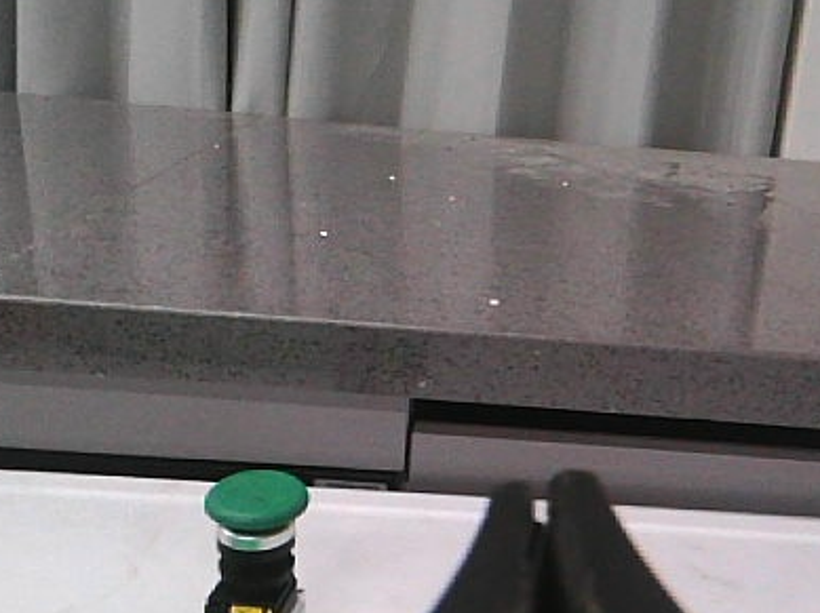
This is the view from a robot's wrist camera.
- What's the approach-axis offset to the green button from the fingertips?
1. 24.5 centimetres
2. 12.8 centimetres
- 1.
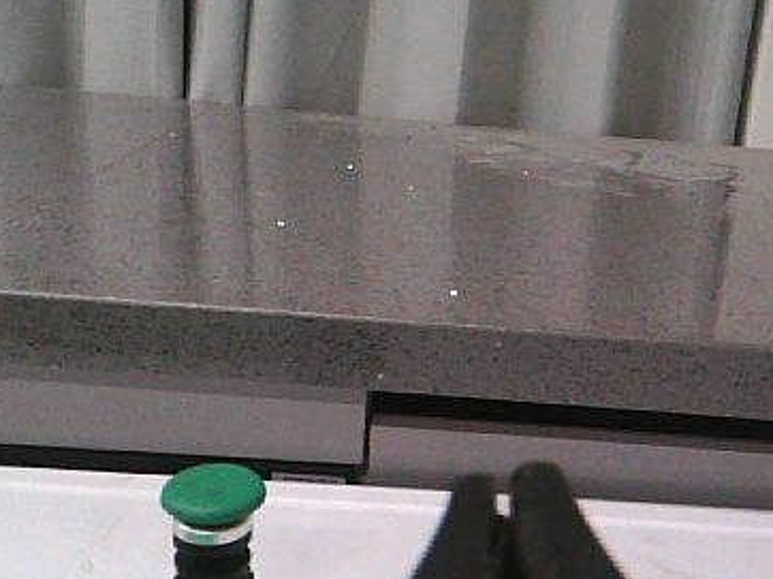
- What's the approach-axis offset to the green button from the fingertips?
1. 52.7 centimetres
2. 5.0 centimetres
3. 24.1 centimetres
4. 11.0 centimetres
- 3.
